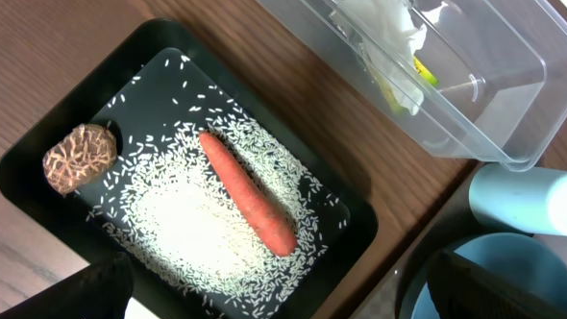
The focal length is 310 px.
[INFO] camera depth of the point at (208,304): 29 cm
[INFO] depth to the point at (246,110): 30 cm
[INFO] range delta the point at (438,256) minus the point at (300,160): -22 cm
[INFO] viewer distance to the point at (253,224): 28 cm
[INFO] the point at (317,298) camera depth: 29 cm
